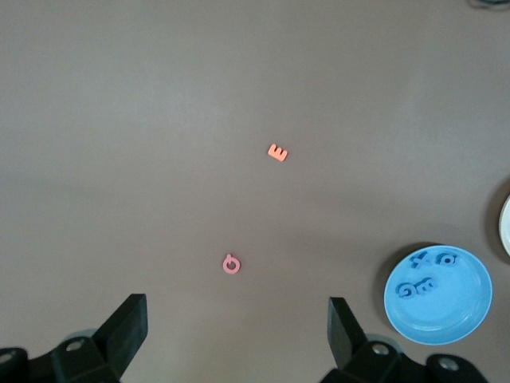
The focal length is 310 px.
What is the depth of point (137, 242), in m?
0.601
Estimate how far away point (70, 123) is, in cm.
57.1
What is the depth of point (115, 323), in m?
0.121
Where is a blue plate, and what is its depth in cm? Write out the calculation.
Location: (446, 316)
Opposite edges: (384, 295), (492, 295)
Apparent span = 492 − 384 = 108 px
Actual span ≈ 19.5 cm
Depth = focal length × actual span ÷ apparent span = 310 × 19.5 ÷ 108 = 56.0 cm
